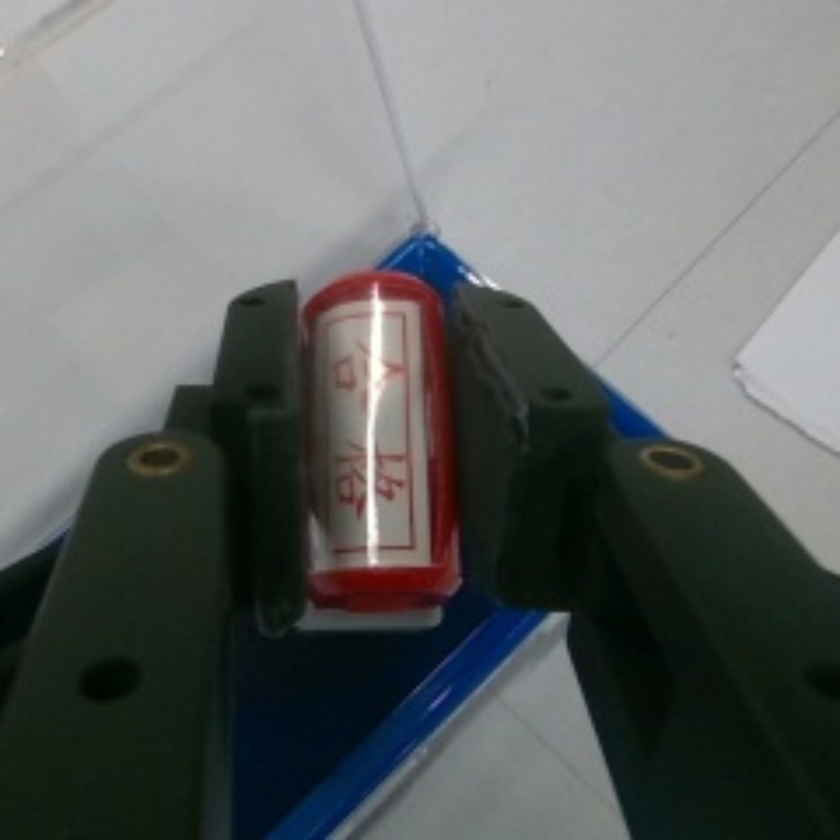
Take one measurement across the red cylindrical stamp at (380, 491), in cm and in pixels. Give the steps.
Actual span ≈ 4.7 cm
Edges: (375, 274), (384, 610)
Span in pixels = √((384 - 375)² + (610 - 274)²) = 336 px
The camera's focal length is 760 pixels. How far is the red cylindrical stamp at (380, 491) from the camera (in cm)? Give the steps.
Distance = focal length × actual span / span in pixels = 760 × 4.7 / 336 = 10.6 cm
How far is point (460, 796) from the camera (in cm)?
15.6
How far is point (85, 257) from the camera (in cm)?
21.0
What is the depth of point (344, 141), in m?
0.216
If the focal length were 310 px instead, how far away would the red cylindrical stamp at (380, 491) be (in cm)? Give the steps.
Distance = focal length × actual span / span in pixels = 310 × 4.7 / 336 = 4.3 cm
